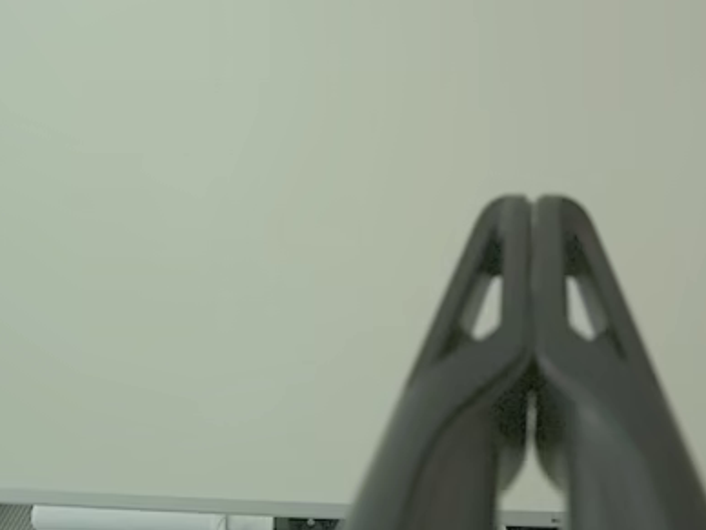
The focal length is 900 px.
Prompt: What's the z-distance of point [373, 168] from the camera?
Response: 0.784 metres

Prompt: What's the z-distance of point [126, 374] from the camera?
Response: 0.973 metres

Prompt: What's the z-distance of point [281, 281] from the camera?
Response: 0.871 metres

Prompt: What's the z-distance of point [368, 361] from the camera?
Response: 0.906 metres

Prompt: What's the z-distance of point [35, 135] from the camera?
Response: 0.829 metres

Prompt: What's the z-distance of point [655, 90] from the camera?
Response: 0.688 metres

